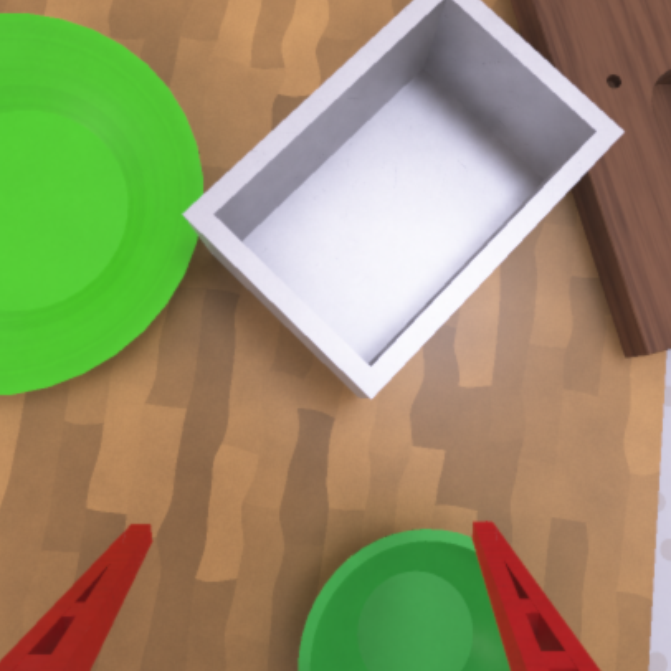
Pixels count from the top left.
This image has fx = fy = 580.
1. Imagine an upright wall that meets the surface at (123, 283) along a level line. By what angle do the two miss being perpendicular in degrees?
27°
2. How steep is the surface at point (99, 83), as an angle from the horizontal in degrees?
25°
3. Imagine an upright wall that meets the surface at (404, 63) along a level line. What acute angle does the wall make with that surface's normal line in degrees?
90°
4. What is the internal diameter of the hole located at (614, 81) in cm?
0.6 centimeters
